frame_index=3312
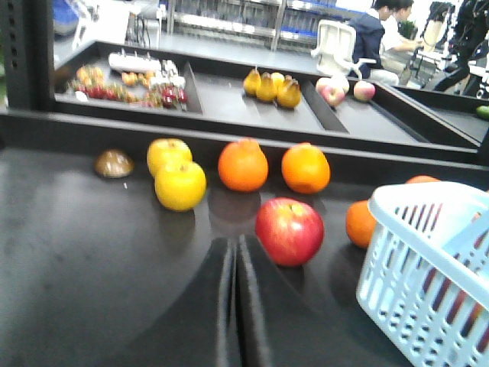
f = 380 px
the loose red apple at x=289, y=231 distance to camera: 55 cm.
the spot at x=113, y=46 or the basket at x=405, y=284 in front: The basket at x=405, y=284.
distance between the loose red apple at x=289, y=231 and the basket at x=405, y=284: 17 cm.
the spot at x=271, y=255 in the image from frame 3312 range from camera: 57 cm.
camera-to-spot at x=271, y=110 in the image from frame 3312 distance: 135 cm.
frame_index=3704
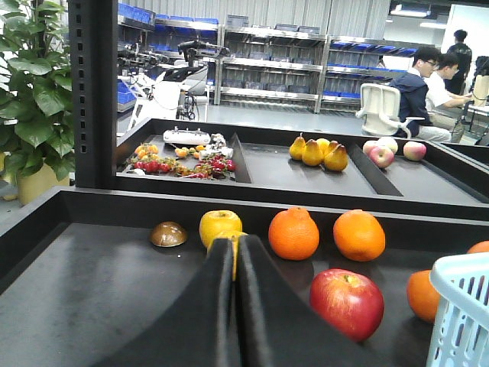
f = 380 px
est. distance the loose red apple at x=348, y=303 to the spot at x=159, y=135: 123 cm.
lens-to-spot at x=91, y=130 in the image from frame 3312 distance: 75 cm.
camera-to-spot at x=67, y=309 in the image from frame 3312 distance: 45 cm.
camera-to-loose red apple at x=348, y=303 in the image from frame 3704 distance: 53 cm.
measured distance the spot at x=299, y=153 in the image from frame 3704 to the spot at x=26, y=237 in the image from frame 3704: 103 cm.
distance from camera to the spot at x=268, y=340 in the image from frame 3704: 7 cm.
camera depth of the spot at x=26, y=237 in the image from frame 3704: 67 cm.
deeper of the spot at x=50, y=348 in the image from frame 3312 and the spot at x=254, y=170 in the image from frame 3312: The spot at x=254, y=170 in the image from frame 3312.
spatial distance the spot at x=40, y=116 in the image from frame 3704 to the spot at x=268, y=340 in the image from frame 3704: 208 cm.
